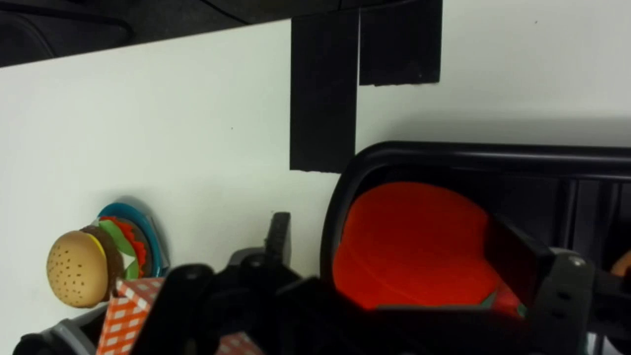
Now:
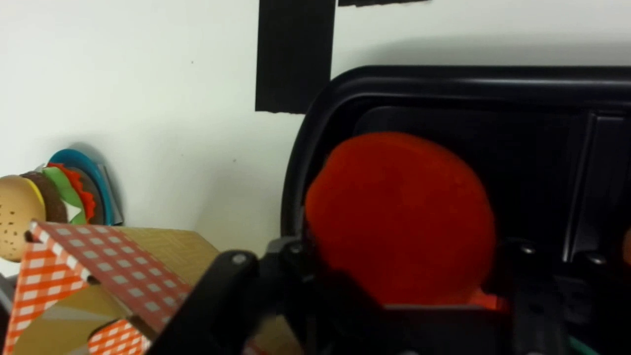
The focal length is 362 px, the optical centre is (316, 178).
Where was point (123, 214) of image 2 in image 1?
[169, 259]
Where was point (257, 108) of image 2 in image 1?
[291, 168]
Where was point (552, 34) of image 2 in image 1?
[538, 108]
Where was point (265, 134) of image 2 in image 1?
[300, 188]
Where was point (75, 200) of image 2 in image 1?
[129, 249]
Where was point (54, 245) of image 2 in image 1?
[139, 300]
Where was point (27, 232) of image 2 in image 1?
[114, 289]
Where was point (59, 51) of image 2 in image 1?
[108, 118]
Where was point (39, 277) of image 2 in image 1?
[120, 325]
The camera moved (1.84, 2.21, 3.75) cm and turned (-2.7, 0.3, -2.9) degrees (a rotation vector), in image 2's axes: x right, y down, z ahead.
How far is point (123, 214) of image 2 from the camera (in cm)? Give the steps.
Match in image 1: (169, 259)
Lens distortion: small
Corrected for the turn = (169, 259) rotated by (2.7, -0.3, 2.9) degrees = (165, 234)
Disparity in x = 165 - 123 = 42 px
Pixels from centre = 165 - 316 = -151 px
Depth = (focal length * move right - pixels from centre * move ahead) / disparity = (362 * 1.84 - (-151) * 3.75) / 42 = (666.08 - (-566.25)) / 42 = 1232.33 / 42 = 29.3 cm
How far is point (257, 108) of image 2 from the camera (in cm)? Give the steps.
Match in image 1: (291, 168)
Lens distortion: small
Corrected for the turn = (291, 168) rotated by (2.7, -0.3, 2.9) degrees = (290, 150)
Disparity in y = 150 - 108 = 42 px
Pixels from centre = 150 - 178 = -28 px
Depth = (focal length * move down - pixels from centre * move ahead) / disparity = (362 * 2.21 - (-28) * 3.75) / 42 = (800.02 - (-105)) / 42 = 905.02 / 42 = 21.5 cm
